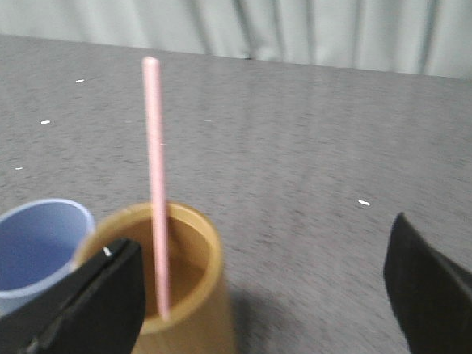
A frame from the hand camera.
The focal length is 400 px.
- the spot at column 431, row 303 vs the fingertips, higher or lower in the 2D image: Lower
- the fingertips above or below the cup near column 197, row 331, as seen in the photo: Above
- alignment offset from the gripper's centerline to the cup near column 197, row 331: Left 3.3 cm / down 9.2 cm
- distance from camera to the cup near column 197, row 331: 21.3 cm
